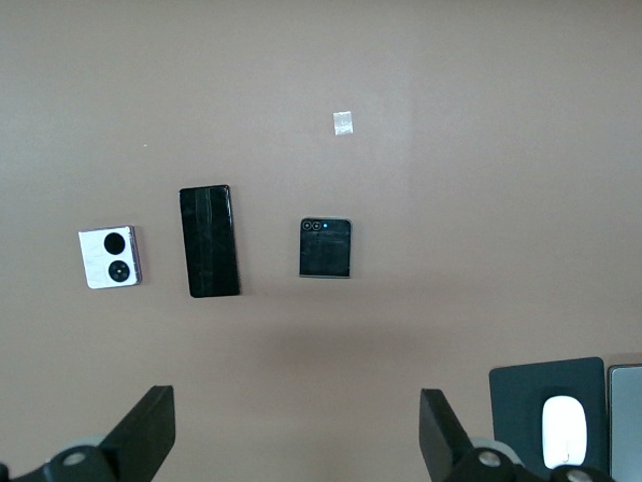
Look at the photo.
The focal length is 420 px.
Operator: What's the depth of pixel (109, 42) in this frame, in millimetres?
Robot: Approx. 571 millimeters.
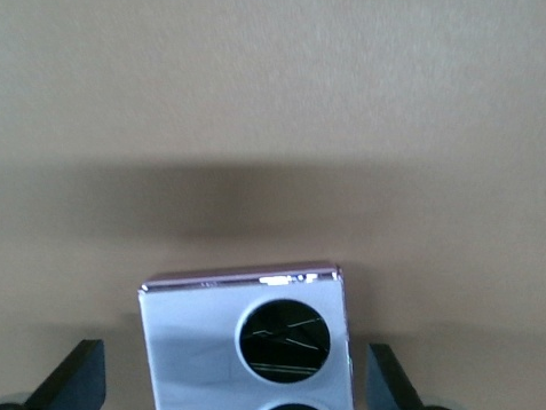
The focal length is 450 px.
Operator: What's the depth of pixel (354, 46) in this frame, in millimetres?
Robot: Approx. 152 millimeters.
